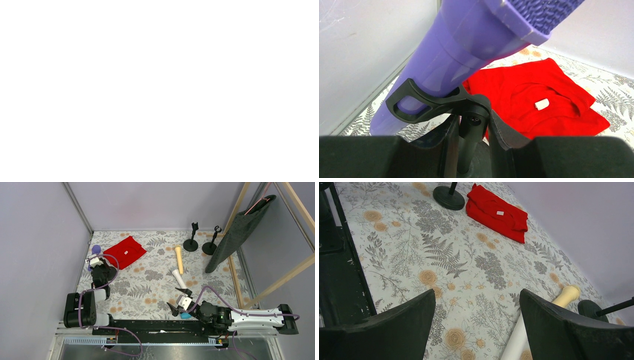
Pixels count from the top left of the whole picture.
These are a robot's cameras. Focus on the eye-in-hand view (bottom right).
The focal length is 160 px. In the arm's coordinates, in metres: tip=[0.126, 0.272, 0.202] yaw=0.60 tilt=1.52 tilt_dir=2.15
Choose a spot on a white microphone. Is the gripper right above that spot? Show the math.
White microphone: at (514, 345)
Spot straight below the gripper: (437, 342)
Gap right in the image ≈ 0.149 m
Gap up in the image ≈ 0.001 m
Image right, in the arm's axes = (cos(yaw), sin(yaw)) = (cos(0.60), sin(0.60)) = (0.825, 0.565)
Image up, in the arm's axes = (-sin(yaw), cos(yaw)) = (-0.565, 0.825)
Move = gap right * image right + gap up * image up = 0.149 * (0.825, 0.565) + 0.001 * (-0.565, 0.825) = (0.122, 0.085) m
Goal = tip + move = (0.126, 0.272) + (0.122, 0.085) = (0.248, 0.357) m
Length of the move = sqrt(0.122^2 + 0.085^2) = 0.149 m
Lined up (within 0.02 m)? 0.149 >= 0.02, so no
